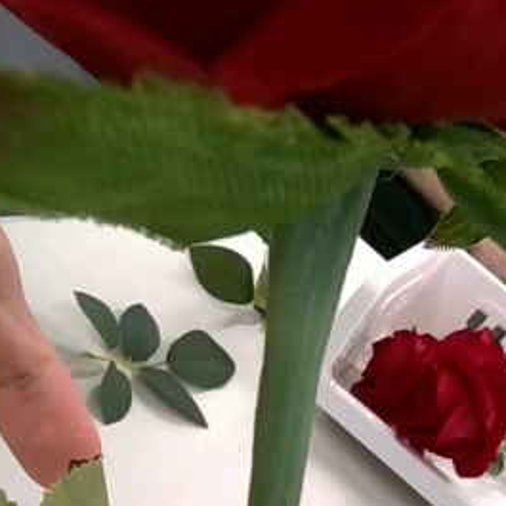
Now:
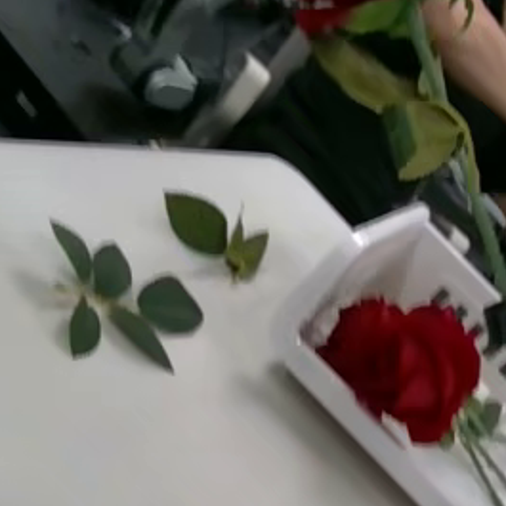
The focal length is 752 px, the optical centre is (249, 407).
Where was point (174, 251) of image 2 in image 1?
[201, 303]
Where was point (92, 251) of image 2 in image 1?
[118, 314]
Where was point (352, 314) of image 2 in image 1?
[385, 347]
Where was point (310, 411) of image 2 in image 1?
[351, 452]
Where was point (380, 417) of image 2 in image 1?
[423, 453]
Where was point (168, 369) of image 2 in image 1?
[203, 425]
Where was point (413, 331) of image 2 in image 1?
[448, 359]
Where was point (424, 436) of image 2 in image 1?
[470, 468]
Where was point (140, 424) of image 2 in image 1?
[177, 486]
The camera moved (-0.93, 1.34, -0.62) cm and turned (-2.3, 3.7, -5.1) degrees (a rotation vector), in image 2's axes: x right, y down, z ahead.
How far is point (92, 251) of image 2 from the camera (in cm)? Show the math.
Same point in image 1: (118, 314)
Lens distortion: small
Without the rotation = (118, 314) rotated by (2.3, -3.7, 5.1) degrees = (77, 268)
Parallax in y = 268 - 251 = 17 px
Pixels from centre = 268 - 407 = -139 px
Depth = (focal length · move down - pixels from centre · move ahead) / parallax = (752 · 1.34 - (-139) · (-0.62)) / 17 = (1007.68 - 86.18) / 17 = 921.5 / 17 = 54.2 cm
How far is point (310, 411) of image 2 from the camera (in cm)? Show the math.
Same point in image 1: (351, 452)
Lens distortion: small
Without the rotation = (351, 452) rotated by (2.3, -3.7, 5.1) degrees = (299, 428)
Parallax in y = 428 - 411 = 17 px
Pixels from centre = 428 - 407 = 21 px
Depth = (focal length · move down - pixels from centre · move ahead) / parallax = (752 · 1.34 - 21 · (-0.62)) / 17 = (1007.68 - (-13.02)) / 17 = 1020.7 / 17 = 60.0 cm
